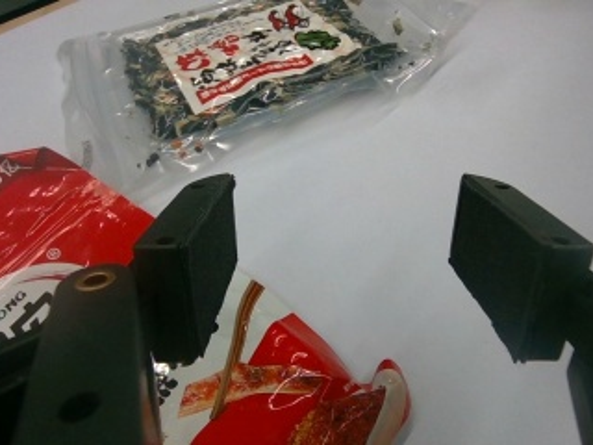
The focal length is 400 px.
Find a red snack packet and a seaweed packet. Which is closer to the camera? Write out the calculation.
Red snack packet: pixel (36, 223), depth ≈ 18.0 cm
Seaweed packet: pixel (180, 80), depth ≈ 26.0 cm
Compare the depths: 18.0 < 26.0
Closer to the camera: red snack packet
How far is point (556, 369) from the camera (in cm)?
15.3
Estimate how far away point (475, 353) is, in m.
0.16
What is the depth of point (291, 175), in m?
0.22
